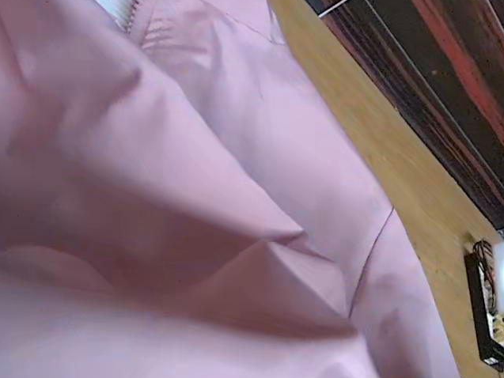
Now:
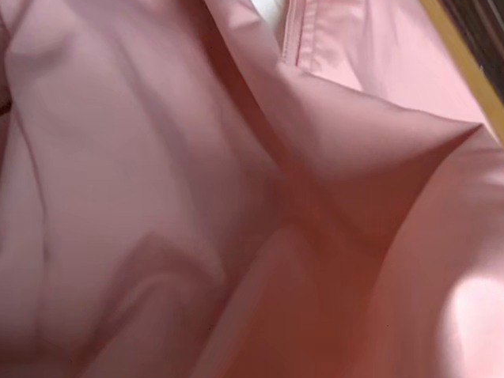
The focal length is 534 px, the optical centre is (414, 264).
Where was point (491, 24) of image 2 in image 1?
[403, 66]
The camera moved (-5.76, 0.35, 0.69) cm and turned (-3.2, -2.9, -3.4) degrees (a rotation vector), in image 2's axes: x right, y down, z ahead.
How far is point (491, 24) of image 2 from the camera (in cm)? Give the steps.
Match in image 1: (403, 66)
Lens distortion: small, but non-square pixels can throw off triangulation
Depth ≈ 62.9 cm
